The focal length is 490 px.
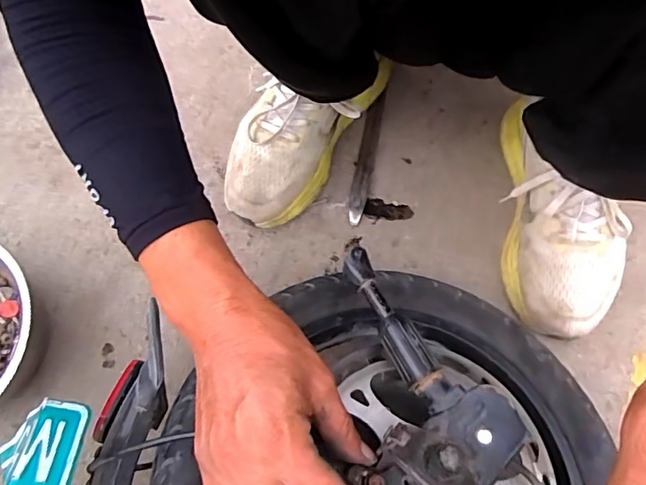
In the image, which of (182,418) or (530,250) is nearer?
(182,418)

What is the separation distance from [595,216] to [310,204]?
275 millimetres

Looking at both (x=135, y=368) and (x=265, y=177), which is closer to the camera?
(x=135, y=368)

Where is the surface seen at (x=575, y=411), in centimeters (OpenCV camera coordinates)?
(19.9, 13.4, 39.3)

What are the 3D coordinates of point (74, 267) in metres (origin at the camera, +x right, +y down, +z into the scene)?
(-0.264, 0.027, 0.517)

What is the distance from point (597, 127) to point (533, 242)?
140 mm

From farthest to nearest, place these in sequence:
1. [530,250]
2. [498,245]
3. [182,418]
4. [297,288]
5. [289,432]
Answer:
[498,245] → [530,250] → [297,288] → [182,418] → [289,432]

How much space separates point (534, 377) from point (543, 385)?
10 millimetres

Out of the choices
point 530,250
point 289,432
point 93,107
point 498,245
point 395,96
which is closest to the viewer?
point 289,432

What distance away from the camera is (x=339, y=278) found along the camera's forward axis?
426 millimetres

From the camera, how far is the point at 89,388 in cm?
46.7

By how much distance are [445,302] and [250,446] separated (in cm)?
24.3

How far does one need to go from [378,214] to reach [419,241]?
0.053m

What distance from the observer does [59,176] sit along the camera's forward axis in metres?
0.568

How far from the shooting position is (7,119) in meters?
0.601

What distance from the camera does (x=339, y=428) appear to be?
283 mm

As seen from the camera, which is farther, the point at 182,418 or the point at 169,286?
the point at 182,418

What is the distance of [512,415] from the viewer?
30.4 centimetres

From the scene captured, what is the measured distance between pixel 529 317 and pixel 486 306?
0.076 meters

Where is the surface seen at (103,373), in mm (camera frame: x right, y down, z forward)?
(-217, 128, 476)

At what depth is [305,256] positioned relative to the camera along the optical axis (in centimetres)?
53.0

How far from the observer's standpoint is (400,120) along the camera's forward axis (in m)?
0.580

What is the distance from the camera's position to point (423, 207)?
54.7 centimetres
